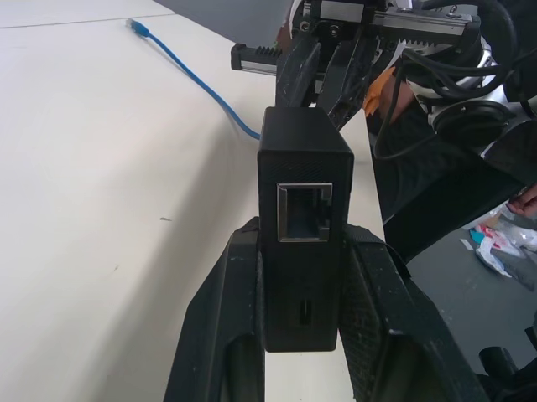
Determine whether the small black box is wider than 0.04m.
No
What is the longest measurement of the small black box?
Approximately 0.073m
